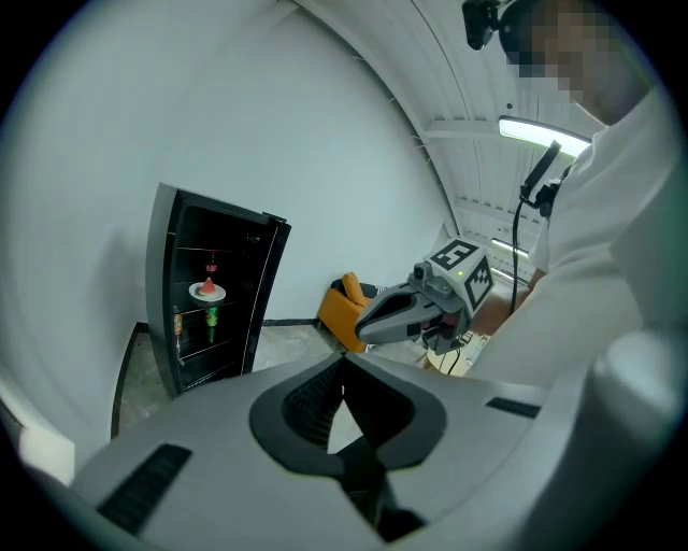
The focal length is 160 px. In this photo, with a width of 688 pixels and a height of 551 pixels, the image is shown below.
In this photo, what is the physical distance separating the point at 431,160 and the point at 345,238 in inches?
62.23

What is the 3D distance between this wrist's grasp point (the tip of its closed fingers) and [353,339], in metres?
1.518

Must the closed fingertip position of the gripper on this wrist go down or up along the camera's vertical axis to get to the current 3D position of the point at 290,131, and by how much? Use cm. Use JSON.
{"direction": "up", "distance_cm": 97.1}

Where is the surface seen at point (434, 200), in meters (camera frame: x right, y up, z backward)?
(1.316, 1.080, -2.080)

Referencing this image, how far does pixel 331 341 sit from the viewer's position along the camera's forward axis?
1660 mm

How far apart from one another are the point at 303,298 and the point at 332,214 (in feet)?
2.705

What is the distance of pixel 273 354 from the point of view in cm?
117.7

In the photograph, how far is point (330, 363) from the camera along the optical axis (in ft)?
0.305

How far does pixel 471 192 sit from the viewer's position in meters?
1.853

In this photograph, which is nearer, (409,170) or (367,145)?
(367,145)

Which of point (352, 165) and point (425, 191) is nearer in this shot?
point (352, 165)

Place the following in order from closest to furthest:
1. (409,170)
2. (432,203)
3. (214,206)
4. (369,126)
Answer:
1. (214,206)
2. (369,126)
3. (409,170)
4. (432,203)

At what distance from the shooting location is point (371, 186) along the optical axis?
138.7 cm

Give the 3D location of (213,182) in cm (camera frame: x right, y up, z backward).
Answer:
(-76.7, 53.7, -71.7)

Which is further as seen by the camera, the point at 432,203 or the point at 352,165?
the point at 432,203

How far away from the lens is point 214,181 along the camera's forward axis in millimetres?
718

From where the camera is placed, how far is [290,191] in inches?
40.42

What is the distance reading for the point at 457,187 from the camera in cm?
196.7

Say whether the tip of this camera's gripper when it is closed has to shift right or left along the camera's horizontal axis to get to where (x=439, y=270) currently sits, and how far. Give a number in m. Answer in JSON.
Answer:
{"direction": "right", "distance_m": 0.099}

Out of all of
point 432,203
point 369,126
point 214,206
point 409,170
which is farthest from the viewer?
point 432,203

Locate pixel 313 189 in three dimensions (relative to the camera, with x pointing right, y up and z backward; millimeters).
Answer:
(-234, 627, -1113)

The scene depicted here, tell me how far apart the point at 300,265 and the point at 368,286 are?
3.006ft

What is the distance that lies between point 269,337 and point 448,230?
3.304 meters

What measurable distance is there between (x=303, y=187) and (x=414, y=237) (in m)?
1.657

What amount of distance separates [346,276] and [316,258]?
15.04 inches

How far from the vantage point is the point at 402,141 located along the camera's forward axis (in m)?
1.330

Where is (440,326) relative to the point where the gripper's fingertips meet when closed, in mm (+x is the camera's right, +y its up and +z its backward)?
(108, -11, -67)
